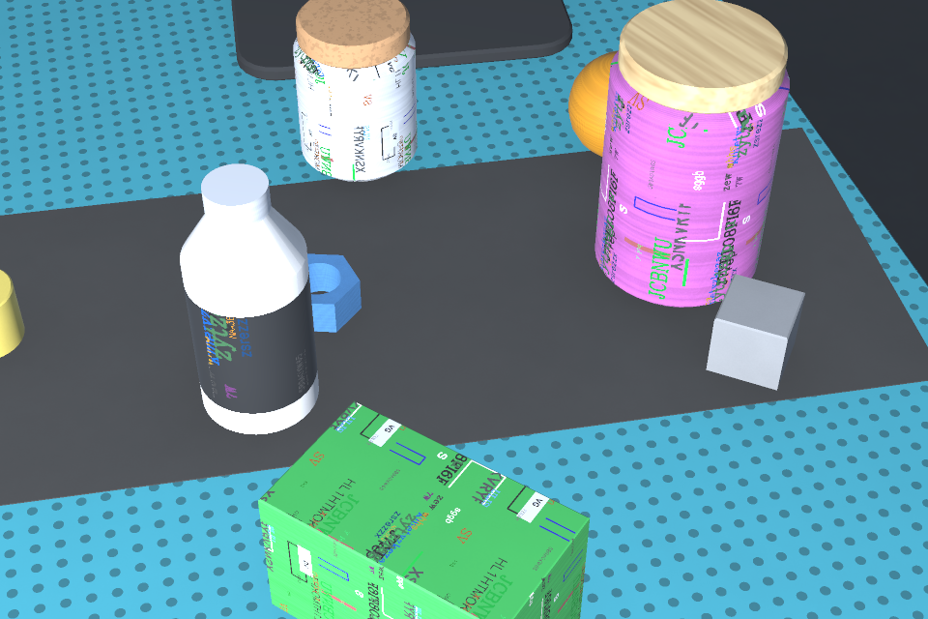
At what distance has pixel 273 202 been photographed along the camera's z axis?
87.9 cm

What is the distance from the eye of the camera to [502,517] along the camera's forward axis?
0.620 meters

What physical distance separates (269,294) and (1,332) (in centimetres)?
17.2

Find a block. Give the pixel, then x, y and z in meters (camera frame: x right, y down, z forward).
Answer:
[755, 331], at (0.144, 0.011, 0.751)

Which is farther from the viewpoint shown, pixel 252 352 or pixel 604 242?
pixel 604 242

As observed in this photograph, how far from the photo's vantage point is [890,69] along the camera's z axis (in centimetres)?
255.4

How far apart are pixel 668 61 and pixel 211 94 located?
0.341 metres

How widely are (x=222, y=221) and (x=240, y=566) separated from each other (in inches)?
6.15

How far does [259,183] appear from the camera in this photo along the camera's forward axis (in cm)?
67.9

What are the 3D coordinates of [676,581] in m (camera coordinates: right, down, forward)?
(0.096, 0.123, 0.687)

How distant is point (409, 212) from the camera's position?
0.873 meters

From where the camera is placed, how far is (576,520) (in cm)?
61.9

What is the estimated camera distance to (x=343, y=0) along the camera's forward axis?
86.0 cm

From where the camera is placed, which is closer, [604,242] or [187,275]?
[187,275]

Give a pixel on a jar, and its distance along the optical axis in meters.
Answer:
[689,150], 0.737 meters

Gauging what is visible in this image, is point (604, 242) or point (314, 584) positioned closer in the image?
point (314, 584)

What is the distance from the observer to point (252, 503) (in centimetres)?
71.8

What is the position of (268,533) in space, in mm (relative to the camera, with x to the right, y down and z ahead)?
(-82, 94, 638)

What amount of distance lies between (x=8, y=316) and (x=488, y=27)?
381 millimetres
